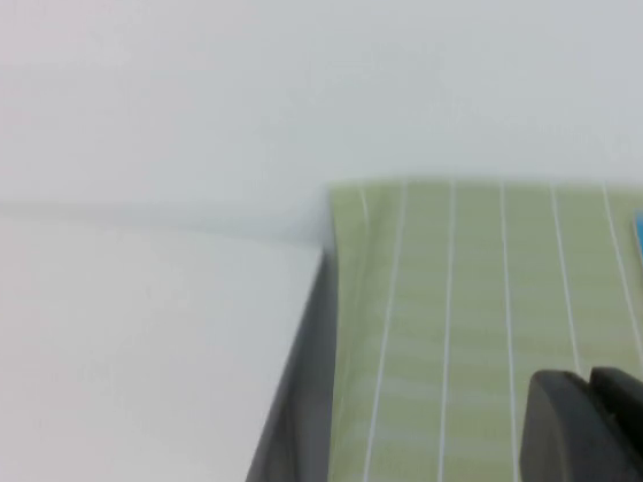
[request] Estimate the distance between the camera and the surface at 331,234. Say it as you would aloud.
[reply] Seventy-nine centimetres
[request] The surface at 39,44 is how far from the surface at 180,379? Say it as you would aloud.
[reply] Thirty-seven centimetres
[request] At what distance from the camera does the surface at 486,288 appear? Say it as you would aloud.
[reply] Fifty-nine centimetres
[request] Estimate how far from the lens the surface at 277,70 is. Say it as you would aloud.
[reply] Sixty-eight centimetres
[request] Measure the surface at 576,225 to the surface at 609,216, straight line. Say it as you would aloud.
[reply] Three centimetres
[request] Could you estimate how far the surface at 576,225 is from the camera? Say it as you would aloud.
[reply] Sixty-five centimetres
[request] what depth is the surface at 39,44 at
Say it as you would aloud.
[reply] Seventy-one centimetres
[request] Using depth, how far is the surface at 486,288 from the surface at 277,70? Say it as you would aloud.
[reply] Twenty-nine centimetres
